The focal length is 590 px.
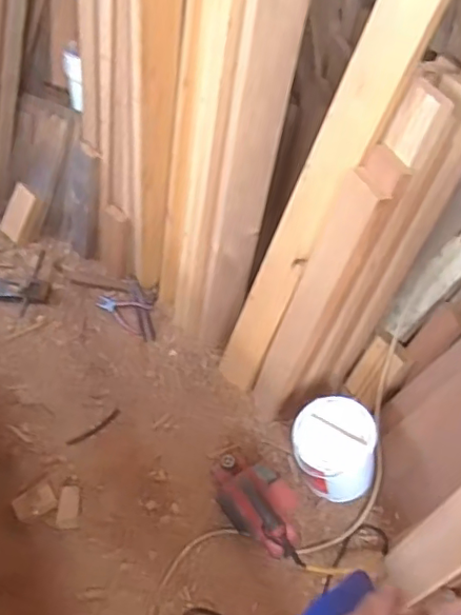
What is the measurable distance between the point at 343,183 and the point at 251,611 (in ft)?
3.010

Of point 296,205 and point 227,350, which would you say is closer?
point 296,205

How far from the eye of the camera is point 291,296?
1302 millimetres

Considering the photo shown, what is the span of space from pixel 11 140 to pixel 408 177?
1.443 meters

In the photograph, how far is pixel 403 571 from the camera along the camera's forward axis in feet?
3.794

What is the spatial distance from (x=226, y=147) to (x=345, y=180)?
0.957 feet

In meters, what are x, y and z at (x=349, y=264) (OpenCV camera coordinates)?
(0.232, -0.082, 1.135)

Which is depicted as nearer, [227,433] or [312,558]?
[312,558]

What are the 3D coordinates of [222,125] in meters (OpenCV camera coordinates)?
(-0.014, -0.364, 1.228)

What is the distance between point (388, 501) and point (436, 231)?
2.063 feet

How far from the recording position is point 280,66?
3.644 ft

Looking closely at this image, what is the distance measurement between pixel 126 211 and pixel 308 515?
964 millimetres

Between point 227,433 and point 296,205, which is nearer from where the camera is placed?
point 296,205

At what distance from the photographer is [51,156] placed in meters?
1.936

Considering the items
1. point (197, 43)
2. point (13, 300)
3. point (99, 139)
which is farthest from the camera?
point (13, 300)

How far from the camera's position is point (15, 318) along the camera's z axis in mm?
1806

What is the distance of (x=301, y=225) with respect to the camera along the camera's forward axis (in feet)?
4.044

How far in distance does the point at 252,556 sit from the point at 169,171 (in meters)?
0.950

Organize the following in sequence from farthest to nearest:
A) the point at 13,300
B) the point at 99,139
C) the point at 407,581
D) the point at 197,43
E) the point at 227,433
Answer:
the point at 13,300 > the point at 99,139 > the point at 227,433 > the point at 197,43 > the point at 407,581

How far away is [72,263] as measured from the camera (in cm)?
189.3

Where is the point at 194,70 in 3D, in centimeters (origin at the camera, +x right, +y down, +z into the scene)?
(-7.3, -49.1, 128.3)

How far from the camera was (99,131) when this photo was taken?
1640 mm

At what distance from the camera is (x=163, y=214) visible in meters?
1.603
